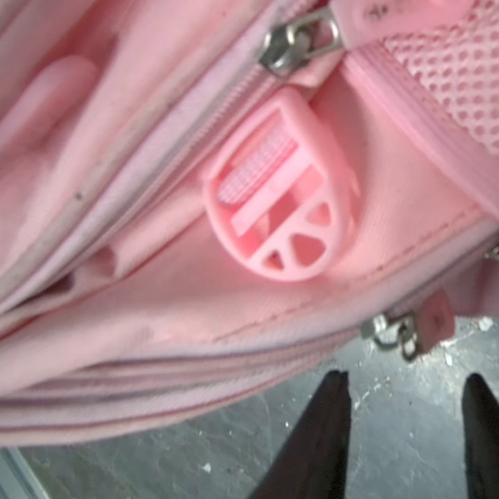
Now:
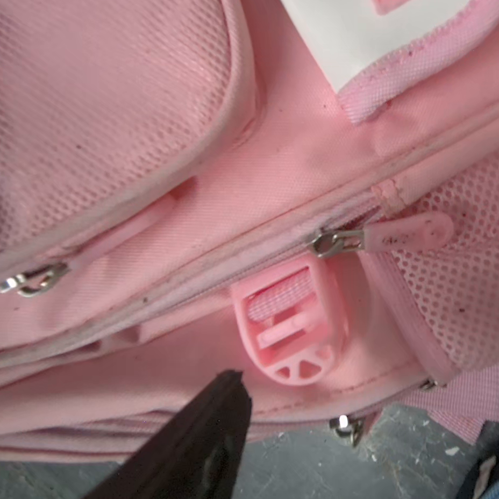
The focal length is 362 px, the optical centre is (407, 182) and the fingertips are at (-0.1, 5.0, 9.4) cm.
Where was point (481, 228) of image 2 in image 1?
out of view
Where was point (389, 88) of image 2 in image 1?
out of view
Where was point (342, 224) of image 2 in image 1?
[298, 11]
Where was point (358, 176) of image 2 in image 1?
out of view
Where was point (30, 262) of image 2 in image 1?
out of view
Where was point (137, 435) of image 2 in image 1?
[130, 395]
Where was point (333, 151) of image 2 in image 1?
out of view
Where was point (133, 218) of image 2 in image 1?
[29, 82]
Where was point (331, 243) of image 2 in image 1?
[288, 45]
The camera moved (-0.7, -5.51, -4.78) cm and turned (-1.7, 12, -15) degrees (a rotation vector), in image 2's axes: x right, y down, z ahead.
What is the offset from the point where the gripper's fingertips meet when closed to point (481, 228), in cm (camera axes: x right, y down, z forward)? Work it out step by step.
Match in image 1: out of view, so can't triangulate
Estimated depth: about 12.7 cm
Right of the camera = (x - centre x) * depth / focal length = (481 - 407) * 12.7 / 362 = 2.6 cm
Down from the camera = (y - centre y) * depth / focal length = (228 - 182) * 12.7 / 362 = 1.6 cm
Offset = (right, down, depth) - fingertips = (2.6, 1.6, 12.7) - (-0.1, 5.0, 9.4) = (2.7, -3.4, 3.3) cm
Would the fingertips close on that exact spot? no
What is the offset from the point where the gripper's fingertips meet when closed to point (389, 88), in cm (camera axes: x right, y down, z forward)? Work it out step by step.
Match in image 1: out of view, so can't triangulate
Estimated depth: about 10.5 cm
Right of the camera: about -0.5 cm
Down from the camera: about -2.5 cm
Offset = (right, down, depth) - fingertips = (-0.5, -2.5, 10.5) - (-0.1, 5.0, 9.4) = (-0.4, -7.5, 1.1) cm
Would the fingertips close on that exact spot? no
